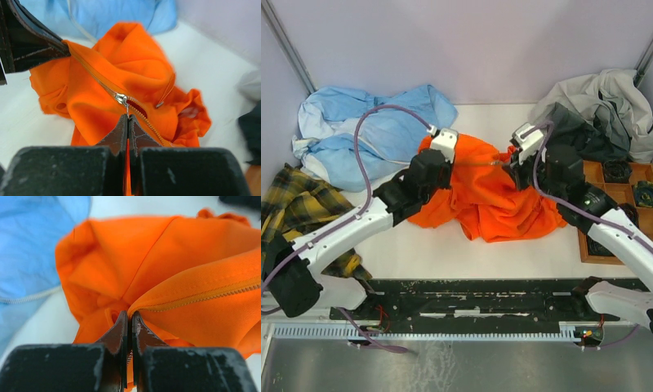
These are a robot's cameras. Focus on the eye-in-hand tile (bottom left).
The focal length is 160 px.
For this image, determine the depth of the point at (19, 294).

35.2 cm

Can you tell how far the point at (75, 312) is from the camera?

34.5 cm

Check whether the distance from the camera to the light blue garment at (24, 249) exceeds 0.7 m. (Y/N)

N

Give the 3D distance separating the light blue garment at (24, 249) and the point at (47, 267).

7.0 cm

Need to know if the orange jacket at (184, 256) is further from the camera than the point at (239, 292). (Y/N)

Y

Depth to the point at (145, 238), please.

24.3 cm

